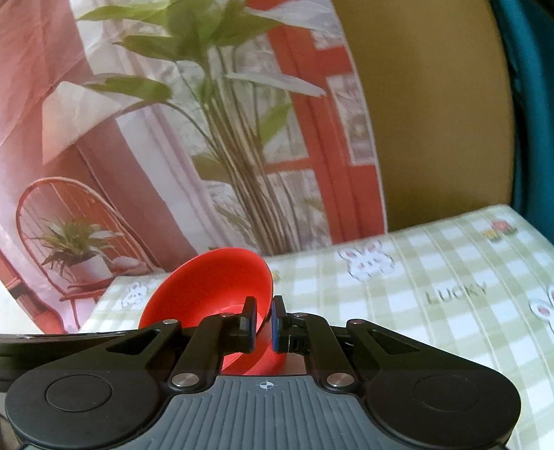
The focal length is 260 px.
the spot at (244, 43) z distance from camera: 31.2 cm
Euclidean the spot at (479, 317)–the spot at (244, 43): 46.8 cm
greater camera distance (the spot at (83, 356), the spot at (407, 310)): the spot at (407, 310)
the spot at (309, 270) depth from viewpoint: 40.0 cm
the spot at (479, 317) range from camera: 22.4 cm
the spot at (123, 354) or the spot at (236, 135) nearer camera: the spot at (123, 354)
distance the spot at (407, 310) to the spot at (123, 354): 30.3 cm
